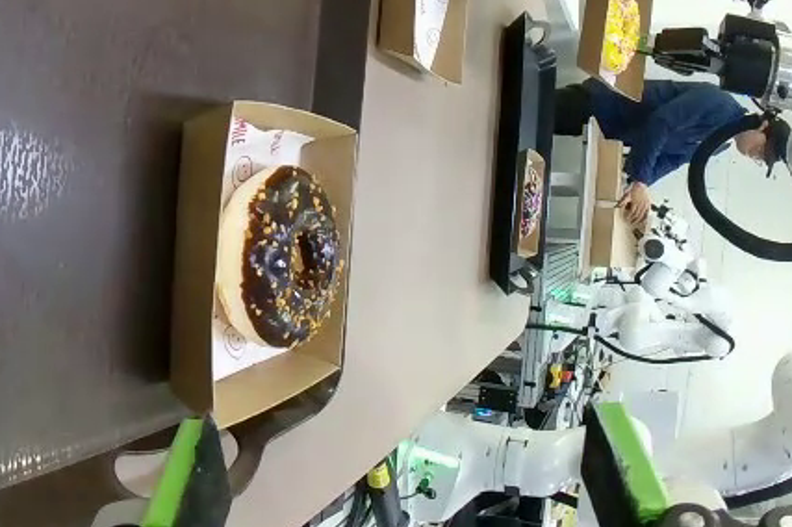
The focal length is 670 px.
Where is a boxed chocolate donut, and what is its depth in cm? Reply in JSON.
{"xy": [232, 373], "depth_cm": 32.7}
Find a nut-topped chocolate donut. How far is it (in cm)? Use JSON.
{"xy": [277, 234], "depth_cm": 32.4}
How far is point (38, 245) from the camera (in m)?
0.223
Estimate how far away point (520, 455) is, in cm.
102.7
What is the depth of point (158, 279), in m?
0.291
